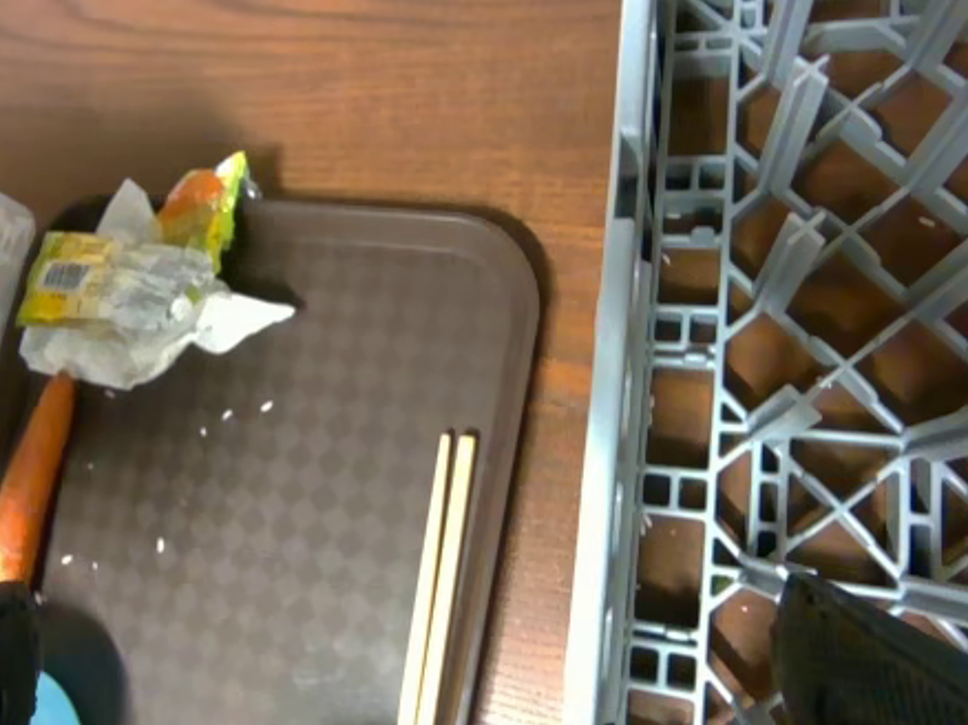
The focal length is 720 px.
If you ran np.fliplr on the photo, which side would the dishwasher rack located at [756, 36] appear on, right or left?
Options: left | right
left
Which way should the brown serving tray located at [230, 560] slide to reach the farther side edge of the photo, right or left?
Options: right | left
right
Which half of the photo, right or left, would you crop off to get rid of the dishwasher rack located at [756, 36]?
Options: left | right
right
